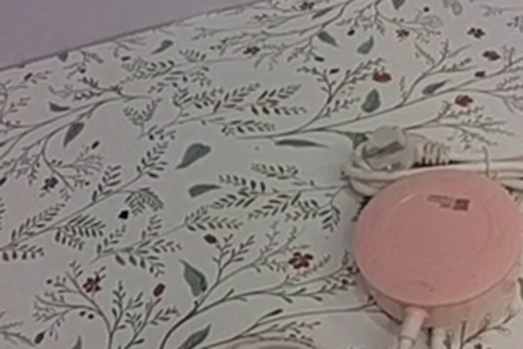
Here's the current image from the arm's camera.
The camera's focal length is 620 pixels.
**Question:** If you pull the pink round reel toward the centre of the photo, on which side of it are you, right or left?
**Answer:** Left.

**Question:** Which way should the gripper drift, left or right, to bump into the pink round reel?
**Answer:** Right.

